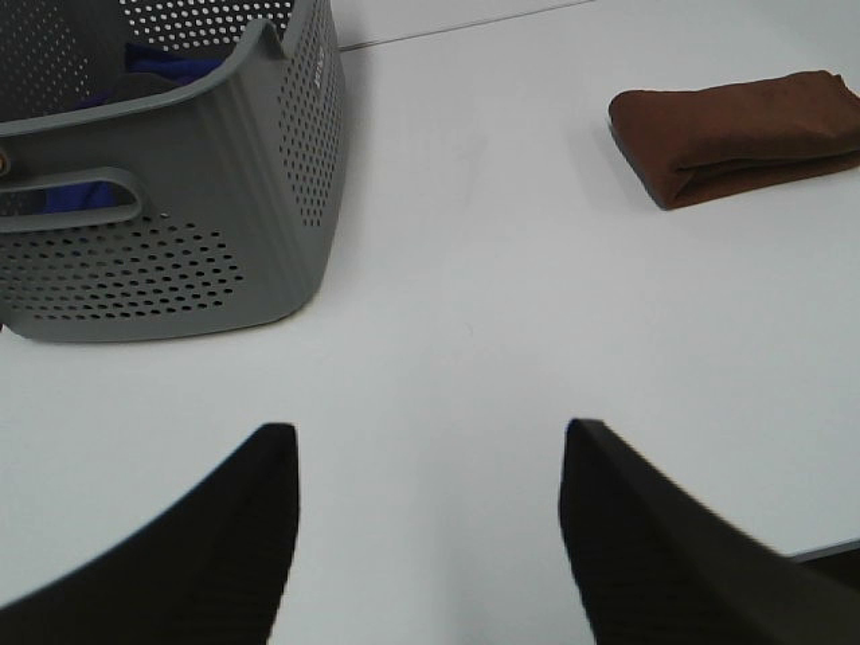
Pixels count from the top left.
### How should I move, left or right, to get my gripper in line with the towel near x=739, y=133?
right

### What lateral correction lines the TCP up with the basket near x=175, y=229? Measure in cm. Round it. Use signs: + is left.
+14

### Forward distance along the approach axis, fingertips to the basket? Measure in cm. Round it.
27

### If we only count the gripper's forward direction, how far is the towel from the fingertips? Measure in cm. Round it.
38

